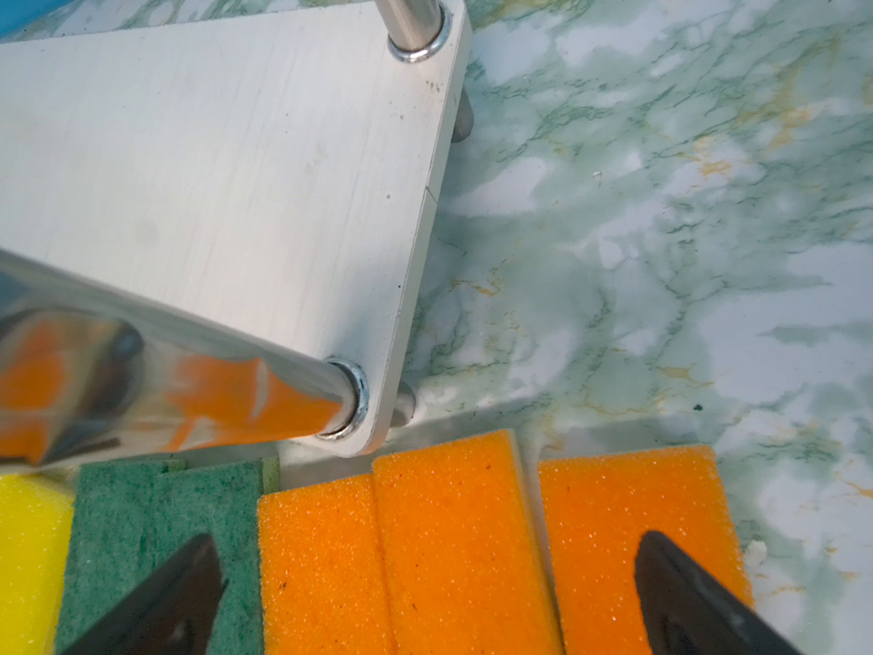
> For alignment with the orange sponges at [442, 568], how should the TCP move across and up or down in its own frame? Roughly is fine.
It's 0.01 metres right and 0.09 metres down.
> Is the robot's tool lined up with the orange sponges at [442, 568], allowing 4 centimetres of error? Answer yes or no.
no
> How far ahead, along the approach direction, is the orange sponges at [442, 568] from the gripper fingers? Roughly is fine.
Still 0.06 metres.
